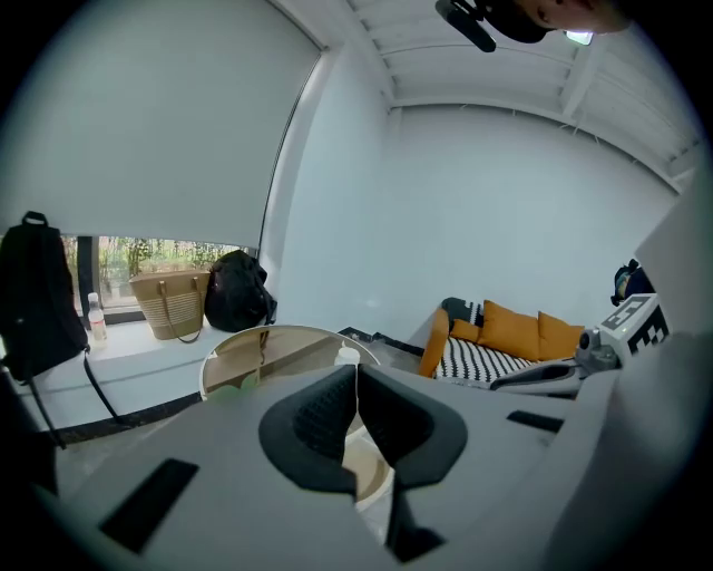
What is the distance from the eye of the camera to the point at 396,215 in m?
1.643

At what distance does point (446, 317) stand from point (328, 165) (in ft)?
4.599

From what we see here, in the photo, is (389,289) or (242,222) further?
(389,289)

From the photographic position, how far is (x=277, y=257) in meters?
0.917

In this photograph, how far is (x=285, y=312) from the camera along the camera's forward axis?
1003mm

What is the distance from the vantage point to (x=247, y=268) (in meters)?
0.664

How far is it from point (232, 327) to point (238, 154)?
91.4cm

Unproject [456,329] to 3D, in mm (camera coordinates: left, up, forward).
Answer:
(-838, -383, 1245)

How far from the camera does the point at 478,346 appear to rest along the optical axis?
1.068 metres

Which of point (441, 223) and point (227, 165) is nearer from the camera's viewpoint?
point (227, 165)

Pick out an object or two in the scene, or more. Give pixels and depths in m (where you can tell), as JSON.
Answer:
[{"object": "woven bag", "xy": [168, 303]}, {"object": "black backpack", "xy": [241, 292], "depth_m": 0.630}]

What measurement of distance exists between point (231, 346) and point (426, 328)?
61.99 inches

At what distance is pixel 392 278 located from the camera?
5.571 ft

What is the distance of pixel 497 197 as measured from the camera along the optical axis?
1183mm

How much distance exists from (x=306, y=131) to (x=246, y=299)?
3.330 ft

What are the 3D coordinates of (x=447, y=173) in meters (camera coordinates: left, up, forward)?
(-0.915, 1.081, 1.374)

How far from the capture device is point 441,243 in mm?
1463

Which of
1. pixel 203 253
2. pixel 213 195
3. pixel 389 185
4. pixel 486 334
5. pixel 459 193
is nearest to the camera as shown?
pixel 213 195
